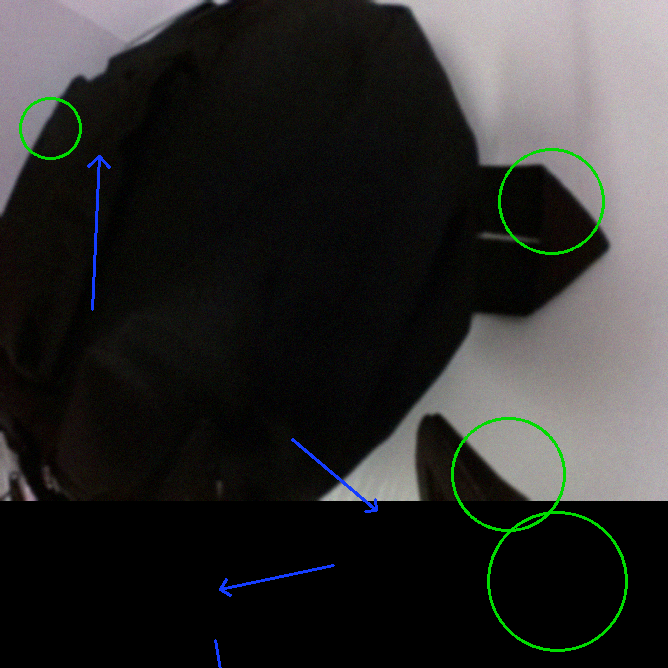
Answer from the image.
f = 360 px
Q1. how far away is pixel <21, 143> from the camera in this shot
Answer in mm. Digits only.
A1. 412

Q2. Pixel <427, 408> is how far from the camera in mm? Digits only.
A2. 117

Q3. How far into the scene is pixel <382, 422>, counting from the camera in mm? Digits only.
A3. 111

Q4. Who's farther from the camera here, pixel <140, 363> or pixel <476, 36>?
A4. pixel <476, 36>

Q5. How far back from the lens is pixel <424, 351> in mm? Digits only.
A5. 115

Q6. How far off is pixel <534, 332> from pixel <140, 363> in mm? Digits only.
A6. 139

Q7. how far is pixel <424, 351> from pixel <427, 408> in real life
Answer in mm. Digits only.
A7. 23

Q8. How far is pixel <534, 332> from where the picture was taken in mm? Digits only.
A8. 104

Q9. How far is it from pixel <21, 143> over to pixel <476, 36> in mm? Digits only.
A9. 625

